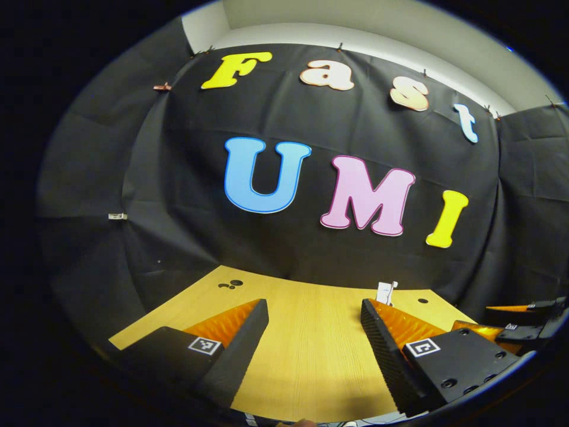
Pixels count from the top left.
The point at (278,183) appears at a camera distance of 27.1 inches.
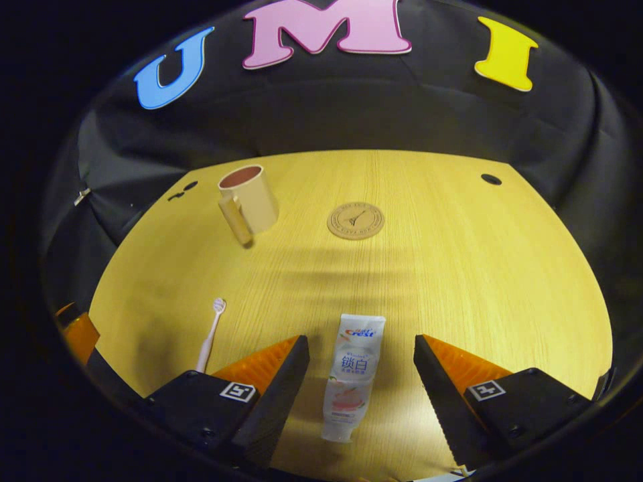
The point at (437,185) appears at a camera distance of 15.4 inches.
